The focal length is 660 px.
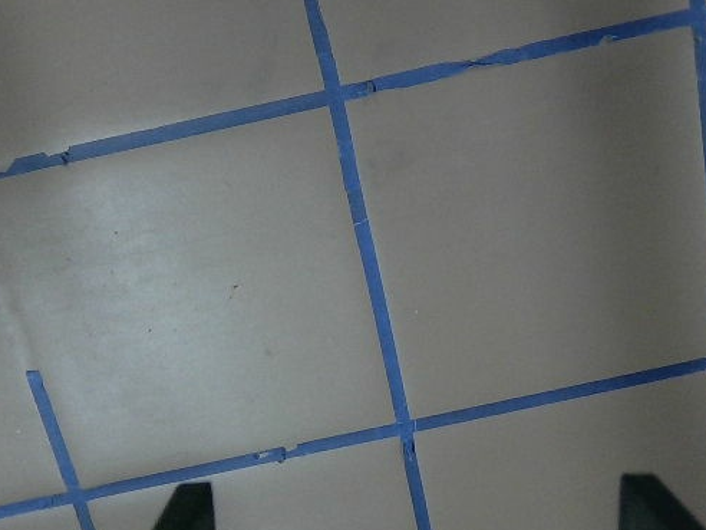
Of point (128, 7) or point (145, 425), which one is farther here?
point (145, 425)

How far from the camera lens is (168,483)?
497 mm

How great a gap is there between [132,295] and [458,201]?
0.758 feet

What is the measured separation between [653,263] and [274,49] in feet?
0.968

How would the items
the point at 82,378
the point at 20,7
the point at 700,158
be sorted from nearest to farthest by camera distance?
the point at 20,7
the point at 700,158
the point at 82,378

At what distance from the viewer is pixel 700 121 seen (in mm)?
432

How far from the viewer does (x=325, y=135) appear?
43.2cm

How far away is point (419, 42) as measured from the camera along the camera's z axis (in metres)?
0.418

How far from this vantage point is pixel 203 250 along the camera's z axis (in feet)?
1.481

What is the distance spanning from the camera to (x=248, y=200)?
443 millimetres

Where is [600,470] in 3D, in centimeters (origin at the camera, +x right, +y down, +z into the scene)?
(18.7, 15.5, 50.0)

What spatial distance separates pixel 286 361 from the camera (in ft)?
1.553

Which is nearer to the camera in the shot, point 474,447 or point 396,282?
point 396,282

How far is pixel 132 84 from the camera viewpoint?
42.2cm

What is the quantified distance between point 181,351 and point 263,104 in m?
0.181

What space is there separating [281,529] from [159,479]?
9.9 cm

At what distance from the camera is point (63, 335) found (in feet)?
1.527

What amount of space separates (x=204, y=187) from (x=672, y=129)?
0.313 m

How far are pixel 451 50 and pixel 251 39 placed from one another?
0.127 m

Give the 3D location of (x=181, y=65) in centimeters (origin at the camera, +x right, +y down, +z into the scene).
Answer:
(-10.8, -12.6, 41.9)

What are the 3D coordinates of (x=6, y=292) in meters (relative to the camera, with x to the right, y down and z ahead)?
(-0.236, 0.018, 0.457)

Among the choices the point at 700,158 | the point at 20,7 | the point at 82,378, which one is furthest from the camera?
the point at 82,378
